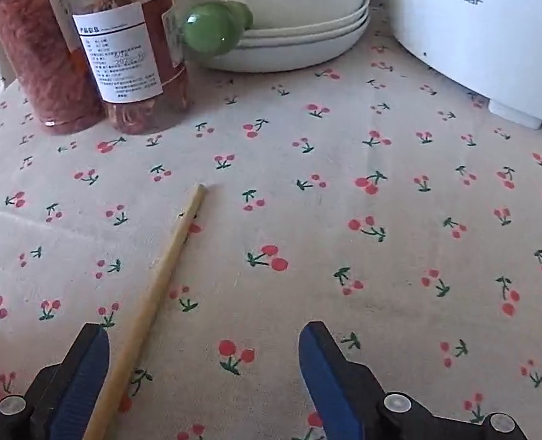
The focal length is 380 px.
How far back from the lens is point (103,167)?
20.0 centimeters.
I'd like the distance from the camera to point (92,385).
About 9.0 centimeters from the camera.
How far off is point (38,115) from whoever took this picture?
It's roughly 21.7 centimeters from the lens.
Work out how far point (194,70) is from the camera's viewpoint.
The camera is 26.5 centimeters from point (194,70).
